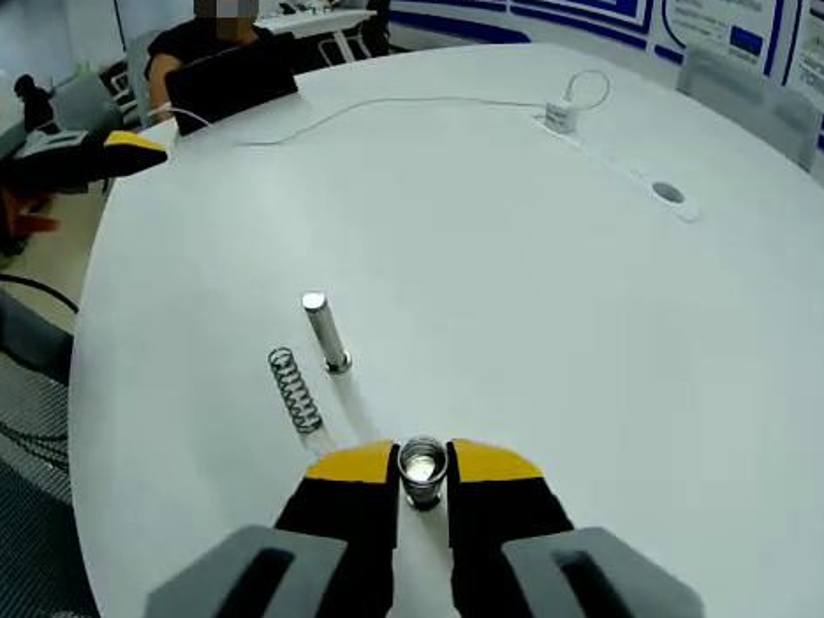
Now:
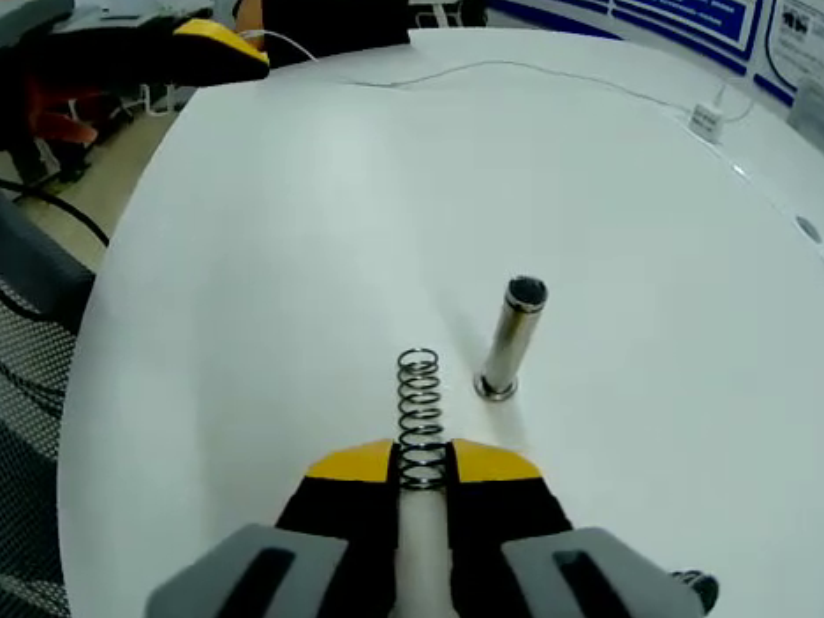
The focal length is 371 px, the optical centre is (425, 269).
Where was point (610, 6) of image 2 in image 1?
[507, 3]
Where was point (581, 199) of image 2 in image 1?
[417, 218]
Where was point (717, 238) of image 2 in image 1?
[545, 224]
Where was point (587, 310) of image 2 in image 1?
[408, 304]
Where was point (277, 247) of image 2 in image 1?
[199, 295]
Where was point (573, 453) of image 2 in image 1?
[394, 401]
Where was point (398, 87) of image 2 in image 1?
[283, 142]
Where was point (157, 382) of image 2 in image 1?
[135, 400]
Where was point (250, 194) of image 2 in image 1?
[177, 258]
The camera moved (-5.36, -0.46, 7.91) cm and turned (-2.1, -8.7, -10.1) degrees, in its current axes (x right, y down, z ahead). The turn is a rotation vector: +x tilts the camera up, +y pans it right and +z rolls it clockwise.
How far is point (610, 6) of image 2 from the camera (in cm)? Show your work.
In image 1: (507, 3)
Lens distortion: too large to triangulate
Depth ~ 199.7 cm
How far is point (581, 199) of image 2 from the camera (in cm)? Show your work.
In image 1: (417, 218)
Lens distortion: too large to triangulate
Depth ~ 22.3 cm
